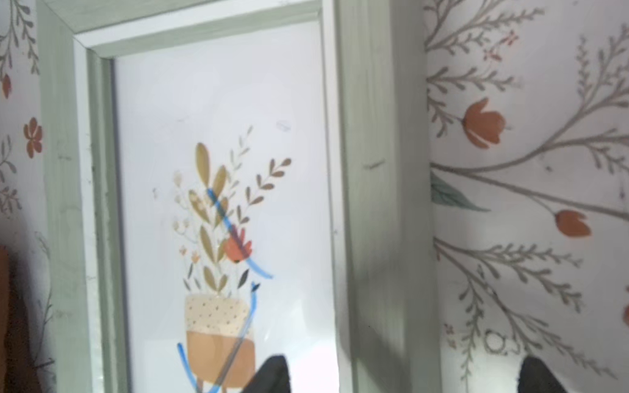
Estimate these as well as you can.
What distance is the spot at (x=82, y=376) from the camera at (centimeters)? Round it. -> 18 centimeters
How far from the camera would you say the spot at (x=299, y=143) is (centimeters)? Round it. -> 12 centimeters
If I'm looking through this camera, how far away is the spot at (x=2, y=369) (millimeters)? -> 226 millimeters
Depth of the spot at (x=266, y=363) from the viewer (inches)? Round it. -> 4 inches
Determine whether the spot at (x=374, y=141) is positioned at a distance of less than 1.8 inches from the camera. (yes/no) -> no
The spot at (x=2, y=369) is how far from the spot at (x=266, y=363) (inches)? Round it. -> 7 inches
